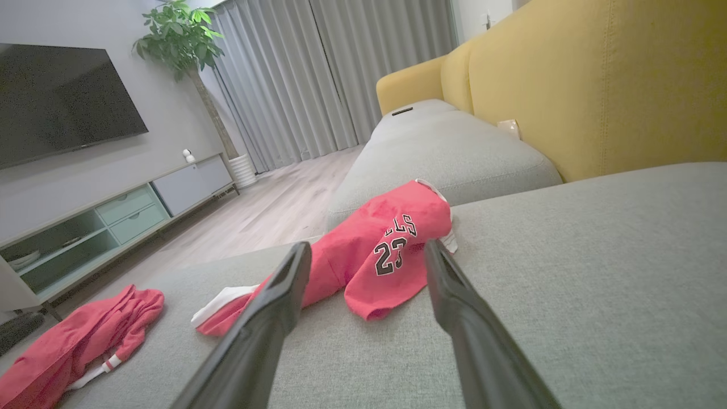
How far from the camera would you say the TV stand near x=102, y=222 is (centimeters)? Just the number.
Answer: 178
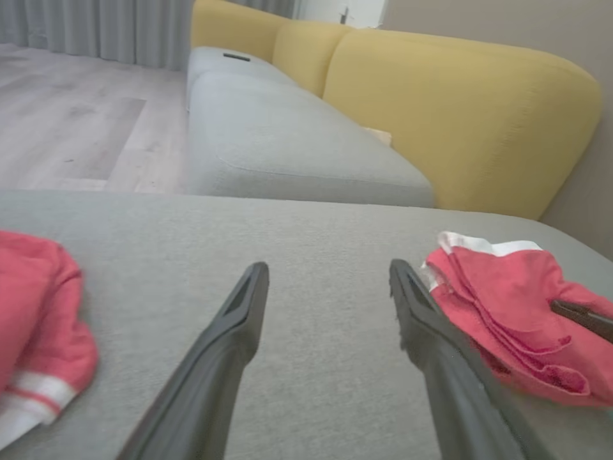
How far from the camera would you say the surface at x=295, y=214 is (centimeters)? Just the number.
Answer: 39
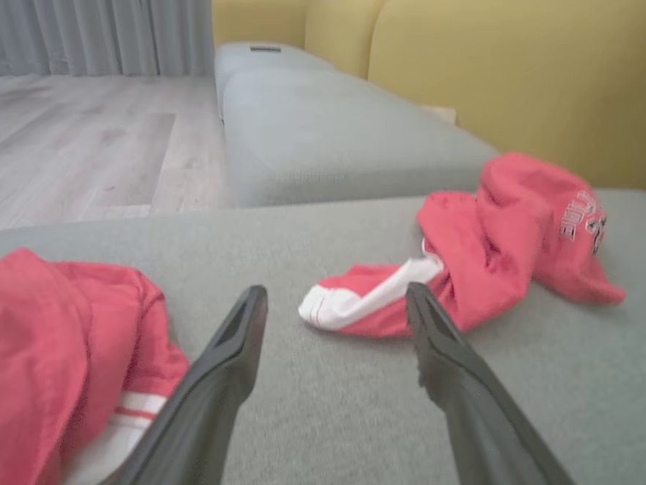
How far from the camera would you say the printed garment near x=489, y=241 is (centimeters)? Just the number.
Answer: 29
